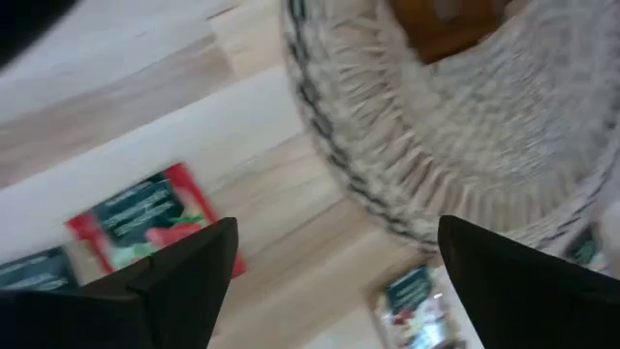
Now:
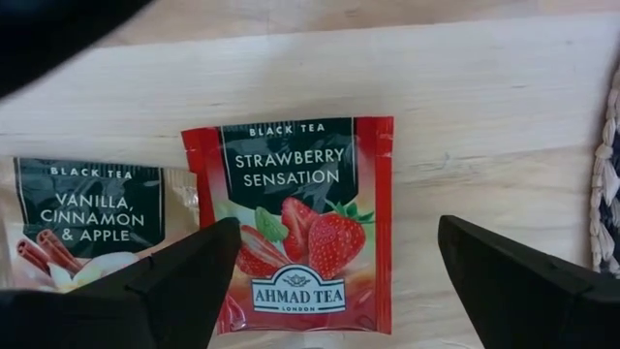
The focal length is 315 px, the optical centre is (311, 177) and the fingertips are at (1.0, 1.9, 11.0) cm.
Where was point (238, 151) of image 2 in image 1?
[107, 218]
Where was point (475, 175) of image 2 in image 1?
[251, 171]
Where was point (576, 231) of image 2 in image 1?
[326, 176]
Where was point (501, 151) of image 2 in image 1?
[258, 153]
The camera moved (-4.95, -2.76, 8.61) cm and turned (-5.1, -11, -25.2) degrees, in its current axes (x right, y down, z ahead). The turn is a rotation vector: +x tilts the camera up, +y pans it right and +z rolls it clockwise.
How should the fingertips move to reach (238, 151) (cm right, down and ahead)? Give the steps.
In image 1: (107, 218)
Lens distortion: too large to triangulate
Depth ≈ 9.9 cm
Right of the camera = (x − centre x) × depth / focal length = (238 − 311) × 9.9 / 315 = -2.3 cm
Down from the camera = (y − centre y) × depth / focal length = (151 − 177) × 9.9 / 315 = -0.8 cm
Offset = (right, down, depth) − fingertips = (-2.3, -0.8, 9.9) − (1.0, 1.9, 11.0) = (-3.3, -2.7, -1.1) cm
Is that point where the fingertips would close? no
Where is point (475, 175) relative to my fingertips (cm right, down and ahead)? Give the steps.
In image 1: (251, 171)
Lens distortion: small
Without the rotation = (251, 171) rotated by (5.1, 11, 25.2) degrees = (324, 132)
Parallax in x = 324 − 475 = -151 px
Pixels from centre = 324 − 311 = 13 px
Depth = (focal length × move right − pixels from centre × move ahead) / parallax = (315 × (-4.95) − 13 × 8.61) / (-151) = (-1559.25 − 111.93) / (-151) = -1671.18 / (-151) = 11.1 cm
Right of the camera = (x − centre x) × depth / focal length = (475 − 311) × 11.1 / 315 = 5.8 cm
Down from the camera = (y − centre y) × depth / focal length = (175 − 177) × 11.1 / 315 = -0.1 cm
Offset = (right, down, depth) − fingertips = (5.8, -0.1, 11.1) − (1.0, 1.9, 11.0) = (4.8, -2.0, 0.1) cm
Is that point where the fingertips would close? maybe
